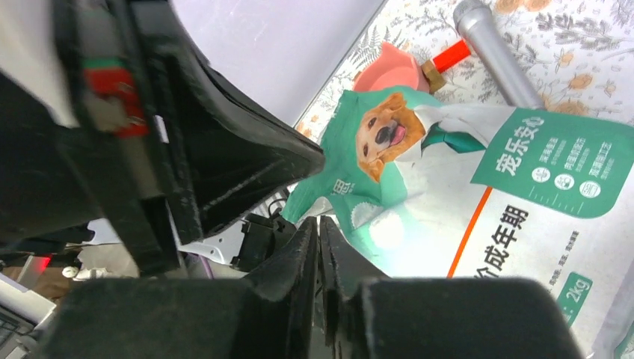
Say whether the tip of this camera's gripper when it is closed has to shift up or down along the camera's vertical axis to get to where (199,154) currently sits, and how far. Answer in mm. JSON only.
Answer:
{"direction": "up", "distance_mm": 30}

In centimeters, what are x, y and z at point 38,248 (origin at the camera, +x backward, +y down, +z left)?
(-28.7, 5.9, 25.3)

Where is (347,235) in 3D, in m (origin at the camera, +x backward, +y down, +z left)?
(-0.356, 0.057, -0.030)

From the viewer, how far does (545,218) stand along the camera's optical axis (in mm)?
243

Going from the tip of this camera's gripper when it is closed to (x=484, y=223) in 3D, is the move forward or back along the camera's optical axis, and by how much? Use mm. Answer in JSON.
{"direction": "forward", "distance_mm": 113}

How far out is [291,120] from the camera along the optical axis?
31.71 inches

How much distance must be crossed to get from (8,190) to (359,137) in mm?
372

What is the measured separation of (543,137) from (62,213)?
32.0 cm

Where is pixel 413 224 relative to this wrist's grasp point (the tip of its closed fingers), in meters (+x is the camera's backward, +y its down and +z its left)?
(-0.148, 0.019, -0.087)

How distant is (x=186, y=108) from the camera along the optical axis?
102 mm

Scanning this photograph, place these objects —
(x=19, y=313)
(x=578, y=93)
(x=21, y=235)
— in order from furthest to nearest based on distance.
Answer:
(x=19, y=313), (x=578, y=93), (x=21, y=235)

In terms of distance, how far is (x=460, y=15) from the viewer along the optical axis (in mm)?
468

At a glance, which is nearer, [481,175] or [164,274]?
[164,274]

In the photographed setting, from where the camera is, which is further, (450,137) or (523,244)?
(450,137)

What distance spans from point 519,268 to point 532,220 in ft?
0.128

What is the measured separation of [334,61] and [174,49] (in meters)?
0.663

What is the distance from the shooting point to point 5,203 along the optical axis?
91mm

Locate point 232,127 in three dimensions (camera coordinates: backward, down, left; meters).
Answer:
(-0.114, -0.020, 0.031)

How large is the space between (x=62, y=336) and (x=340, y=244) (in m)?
0.081

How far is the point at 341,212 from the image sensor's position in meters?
0.368

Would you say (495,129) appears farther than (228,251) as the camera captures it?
No

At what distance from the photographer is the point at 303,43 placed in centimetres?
71.0

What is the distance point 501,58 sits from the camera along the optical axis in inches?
16.23

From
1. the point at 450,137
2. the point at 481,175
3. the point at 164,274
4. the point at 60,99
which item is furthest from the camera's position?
the point at 450,137

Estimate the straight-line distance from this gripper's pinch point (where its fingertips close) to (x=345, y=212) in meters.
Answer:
0.224

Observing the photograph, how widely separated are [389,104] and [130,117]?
35.4cm

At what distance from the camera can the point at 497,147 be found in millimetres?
278
